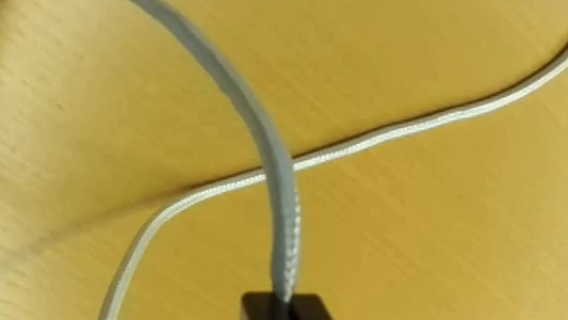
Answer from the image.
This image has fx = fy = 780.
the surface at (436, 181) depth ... 0.431 m
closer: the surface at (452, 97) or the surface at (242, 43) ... the surface at (242, 43)
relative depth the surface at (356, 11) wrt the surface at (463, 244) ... -0.080 m
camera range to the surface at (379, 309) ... 0.442 m
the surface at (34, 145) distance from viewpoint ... 0.318 m
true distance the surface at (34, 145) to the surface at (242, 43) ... 0.101 m
